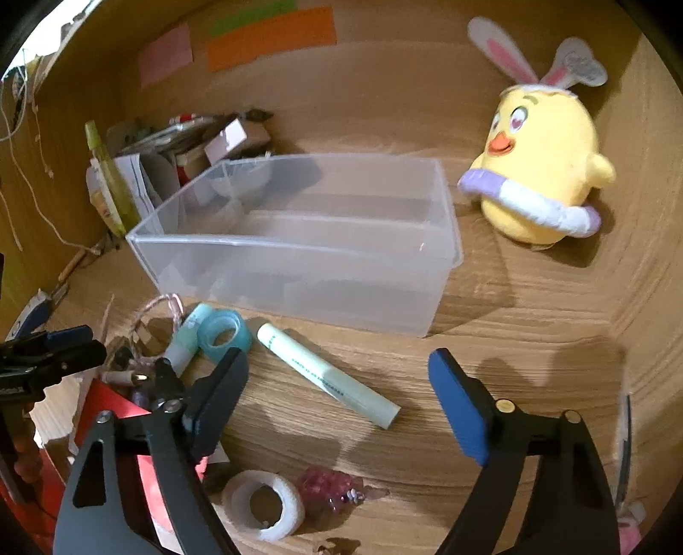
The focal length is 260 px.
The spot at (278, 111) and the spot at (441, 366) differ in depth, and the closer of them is the spot at (441, 366).
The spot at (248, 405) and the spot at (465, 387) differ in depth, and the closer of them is the spot at (465, 387).
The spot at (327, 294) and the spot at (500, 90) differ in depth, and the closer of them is the spot at (327, 294).
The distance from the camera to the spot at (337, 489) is eleven centimetres.
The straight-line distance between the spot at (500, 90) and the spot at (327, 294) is thirty-four centimetres.
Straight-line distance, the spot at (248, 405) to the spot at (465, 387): thirteen centimetres.
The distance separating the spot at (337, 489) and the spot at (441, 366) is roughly eight centimetres.
